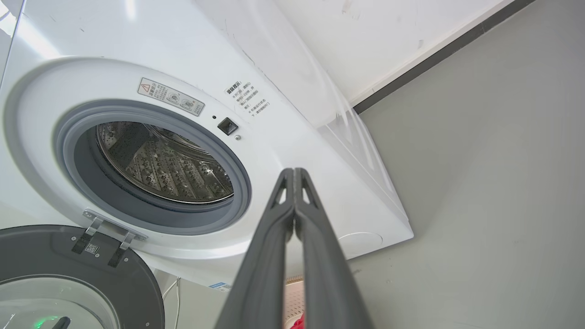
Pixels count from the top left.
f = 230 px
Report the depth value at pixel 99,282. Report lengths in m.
0.453m.
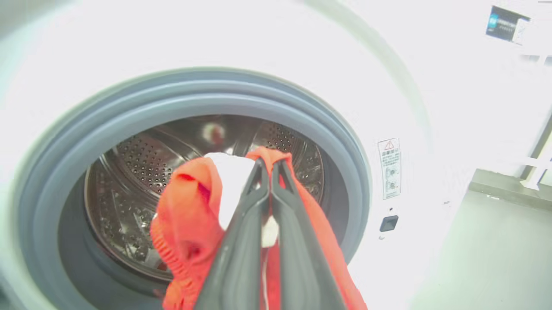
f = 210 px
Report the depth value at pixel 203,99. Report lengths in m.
0.156m.
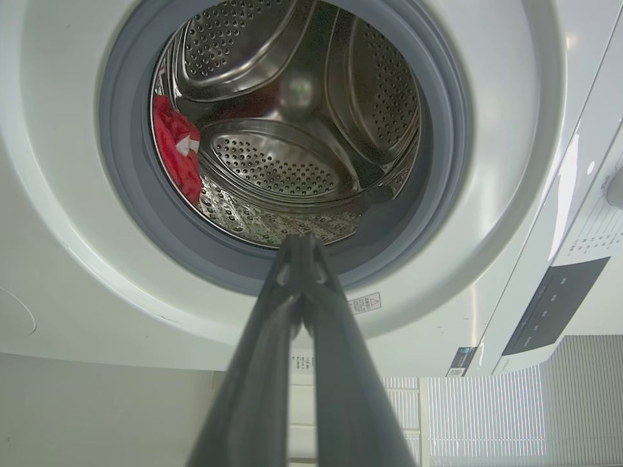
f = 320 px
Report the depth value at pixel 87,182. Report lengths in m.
0.325m.
